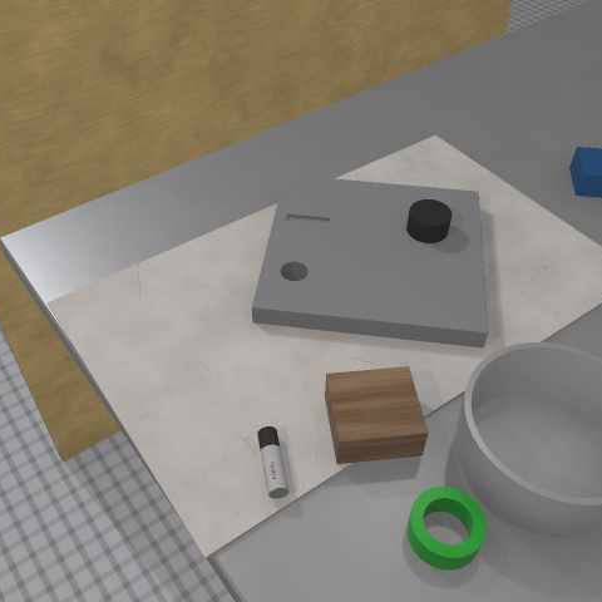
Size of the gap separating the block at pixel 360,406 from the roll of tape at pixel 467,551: 0.033 m
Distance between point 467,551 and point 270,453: 0.143 m
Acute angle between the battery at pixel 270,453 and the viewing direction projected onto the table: 12 degrees
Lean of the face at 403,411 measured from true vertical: 90 degrees
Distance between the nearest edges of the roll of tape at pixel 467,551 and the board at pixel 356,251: 0.139 m
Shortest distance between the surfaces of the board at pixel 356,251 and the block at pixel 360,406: 0.052 m
